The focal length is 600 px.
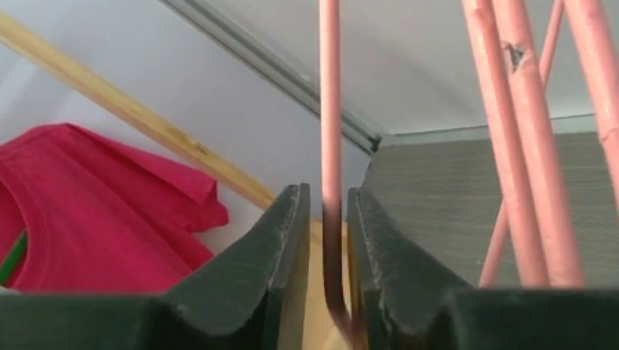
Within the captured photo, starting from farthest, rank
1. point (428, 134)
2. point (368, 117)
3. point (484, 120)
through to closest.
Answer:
1. point (368, 117)
2. point (428, 134)
3. point (484, 120)

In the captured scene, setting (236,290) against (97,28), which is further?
(97,28)

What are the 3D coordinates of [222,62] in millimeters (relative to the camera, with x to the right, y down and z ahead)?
(-121, -160, 841)

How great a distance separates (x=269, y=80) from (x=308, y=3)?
0.660ft

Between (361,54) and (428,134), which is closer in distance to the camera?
(361,54)

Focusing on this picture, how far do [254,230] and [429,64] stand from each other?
60.5 cm

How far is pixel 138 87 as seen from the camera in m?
0.781

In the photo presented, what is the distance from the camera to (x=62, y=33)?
733 mm

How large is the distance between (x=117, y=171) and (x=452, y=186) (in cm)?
40.3

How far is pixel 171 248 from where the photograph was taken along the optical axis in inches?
28.66

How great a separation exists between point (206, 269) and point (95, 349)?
0.198 feet

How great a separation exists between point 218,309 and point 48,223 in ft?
2.014

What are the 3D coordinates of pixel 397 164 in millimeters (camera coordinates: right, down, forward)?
(125, -16, 833)

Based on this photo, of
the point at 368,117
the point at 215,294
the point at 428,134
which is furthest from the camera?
the point at 368,117

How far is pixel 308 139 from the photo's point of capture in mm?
912

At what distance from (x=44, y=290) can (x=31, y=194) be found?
0.327 feet

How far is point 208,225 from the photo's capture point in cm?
79.3

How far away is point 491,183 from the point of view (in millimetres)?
665

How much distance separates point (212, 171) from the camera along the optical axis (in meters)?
0.691

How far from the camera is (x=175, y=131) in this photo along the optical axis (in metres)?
0.663

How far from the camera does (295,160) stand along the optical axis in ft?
2.959

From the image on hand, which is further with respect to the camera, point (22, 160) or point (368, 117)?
point (368, 117)

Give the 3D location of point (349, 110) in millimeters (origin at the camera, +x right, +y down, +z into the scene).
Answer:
(62, -98, 899)
